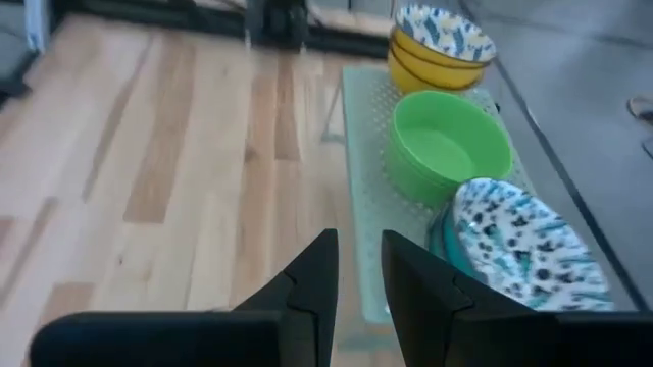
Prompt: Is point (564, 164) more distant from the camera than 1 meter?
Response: yep

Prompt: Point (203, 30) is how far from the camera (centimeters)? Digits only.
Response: 62.5

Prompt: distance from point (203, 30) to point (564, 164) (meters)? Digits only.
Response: 2.346

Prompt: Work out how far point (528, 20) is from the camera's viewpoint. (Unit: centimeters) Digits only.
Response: 326.4

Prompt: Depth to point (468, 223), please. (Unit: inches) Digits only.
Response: 9.6

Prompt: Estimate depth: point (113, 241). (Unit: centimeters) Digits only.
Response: 37.9

